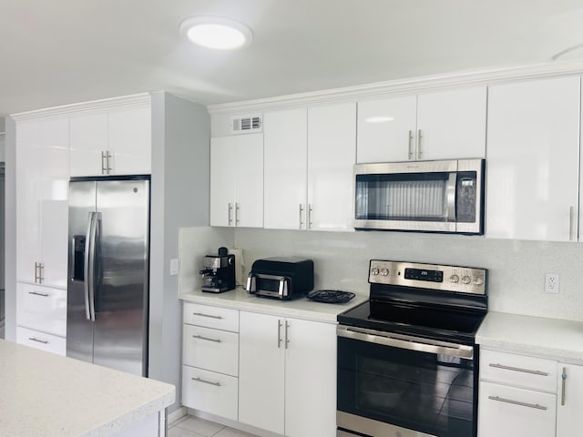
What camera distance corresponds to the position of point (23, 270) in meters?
3.77

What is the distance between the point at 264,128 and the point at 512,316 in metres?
1.99

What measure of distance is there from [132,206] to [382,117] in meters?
1.76

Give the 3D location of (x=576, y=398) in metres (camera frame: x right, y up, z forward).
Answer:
(1.29, -0.81, 2.00)

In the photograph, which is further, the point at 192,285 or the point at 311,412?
the point at 192,285

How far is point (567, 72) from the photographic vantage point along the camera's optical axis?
7.38 feet

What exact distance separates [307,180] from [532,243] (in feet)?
4.67

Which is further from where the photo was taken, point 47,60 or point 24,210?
point 24,210

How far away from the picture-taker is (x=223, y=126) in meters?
3.31

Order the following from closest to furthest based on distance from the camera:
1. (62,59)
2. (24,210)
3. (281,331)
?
(62,59), (281,331), (24,210)

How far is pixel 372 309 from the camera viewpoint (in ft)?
8.82

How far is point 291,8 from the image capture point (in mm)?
1671

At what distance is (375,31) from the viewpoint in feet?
6.19

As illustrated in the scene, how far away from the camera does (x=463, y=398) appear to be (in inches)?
86.4

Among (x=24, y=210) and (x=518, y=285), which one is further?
(x=24, y=210)

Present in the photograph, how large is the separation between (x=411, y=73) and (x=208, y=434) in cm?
260

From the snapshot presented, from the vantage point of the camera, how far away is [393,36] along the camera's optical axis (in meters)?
1.95

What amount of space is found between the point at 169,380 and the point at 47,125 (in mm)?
2281

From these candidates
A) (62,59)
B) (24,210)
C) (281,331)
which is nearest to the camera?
(62,59)

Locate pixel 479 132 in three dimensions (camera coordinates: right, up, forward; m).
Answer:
(1.04, 0.48, 2.44)

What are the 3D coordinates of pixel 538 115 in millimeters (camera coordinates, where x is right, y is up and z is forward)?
(1290, 539, 2305)

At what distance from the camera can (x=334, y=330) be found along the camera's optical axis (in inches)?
102

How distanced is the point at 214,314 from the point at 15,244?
6.86 feet
